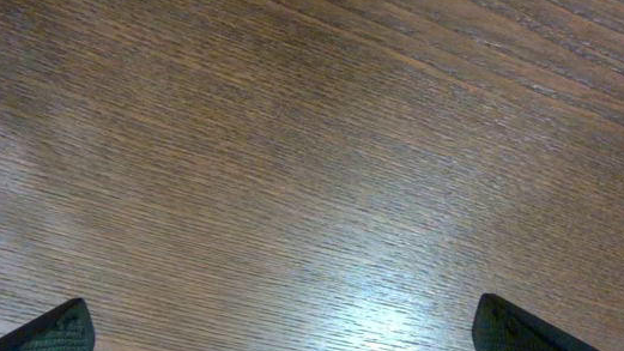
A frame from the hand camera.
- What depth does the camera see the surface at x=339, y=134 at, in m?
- 0.133m
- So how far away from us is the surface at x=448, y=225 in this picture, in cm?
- 14.9cm
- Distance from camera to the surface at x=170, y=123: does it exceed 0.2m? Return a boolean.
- False
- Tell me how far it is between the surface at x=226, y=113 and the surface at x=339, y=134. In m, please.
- 0.038m
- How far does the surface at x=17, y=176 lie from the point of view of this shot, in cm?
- 12.7cm
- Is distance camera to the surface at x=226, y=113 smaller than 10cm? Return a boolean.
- False
